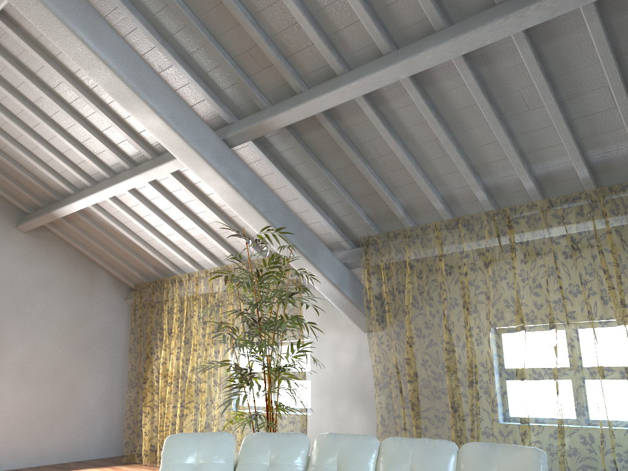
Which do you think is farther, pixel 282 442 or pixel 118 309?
pixel 118 309

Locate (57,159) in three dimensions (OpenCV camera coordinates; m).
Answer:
(-3.00, -0.89, 6.37)

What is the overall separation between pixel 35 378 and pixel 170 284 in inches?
367

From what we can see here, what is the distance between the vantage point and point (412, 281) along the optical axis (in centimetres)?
1201

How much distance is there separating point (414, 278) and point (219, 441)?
8.51 metres

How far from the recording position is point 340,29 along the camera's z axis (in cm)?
400

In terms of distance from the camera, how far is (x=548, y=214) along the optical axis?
399 inches

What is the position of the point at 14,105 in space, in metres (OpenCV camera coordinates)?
(-3.23, -1.41, 5.87)

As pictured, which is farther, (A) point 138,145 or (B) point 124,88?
(A) point 138,145

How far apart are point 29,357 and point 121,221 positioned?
238 cm

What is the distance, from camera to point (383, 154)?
4898 millimetres

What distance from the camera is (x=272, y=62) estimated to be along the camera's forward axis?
4.34m

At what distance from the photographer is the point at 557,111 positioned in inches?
156

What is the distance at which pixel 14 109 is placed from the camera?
593 centimetres

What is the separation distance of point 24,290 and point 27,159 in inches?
84.6

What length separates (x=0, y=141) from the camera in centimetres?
653

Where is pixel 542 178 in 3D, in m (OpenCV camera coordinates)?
(1.93, -0.48, 4.60)

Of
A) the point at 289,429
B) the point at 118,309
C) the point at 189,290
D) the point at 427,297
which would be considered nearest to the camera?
the point at 118,309

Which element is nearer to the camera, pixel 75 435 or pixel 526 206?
pixel 75 435

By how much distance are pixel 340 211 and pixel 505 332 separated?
19.9 feet

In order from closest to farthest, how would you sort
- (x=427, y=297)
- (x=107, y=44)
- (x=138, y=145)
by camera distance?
(x=107, y=44) < (x=138, y=145) < (x=427, y=297)

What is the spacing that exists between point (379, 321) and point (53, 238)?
695 centimetres

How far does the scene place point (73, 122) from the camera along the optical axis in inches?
225
